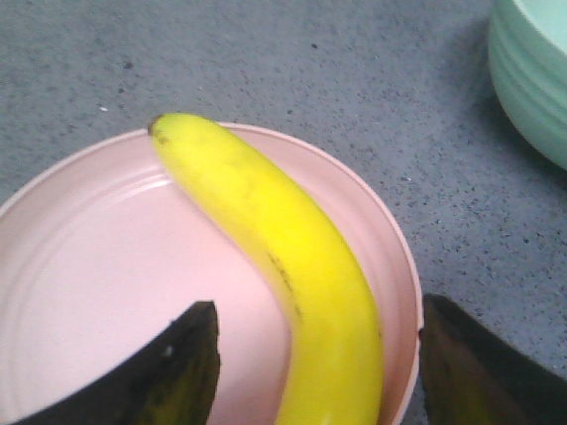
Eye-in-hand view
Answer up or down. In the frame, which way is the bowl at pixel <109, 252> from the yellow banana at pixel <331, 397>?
Up.
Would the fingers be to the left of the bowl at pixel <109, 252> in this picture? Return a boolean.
False
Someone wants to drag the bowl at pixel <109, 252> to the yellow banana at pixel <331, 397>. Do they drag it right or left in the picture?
Right.
